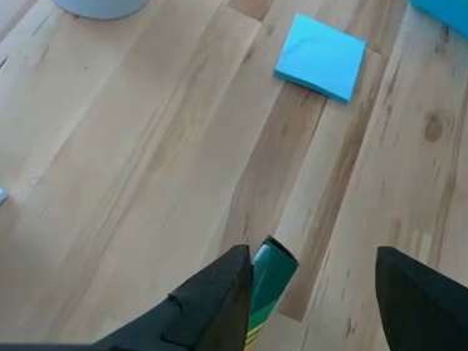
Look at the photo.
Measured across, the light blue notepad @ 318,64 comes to 7.7 centimeters.
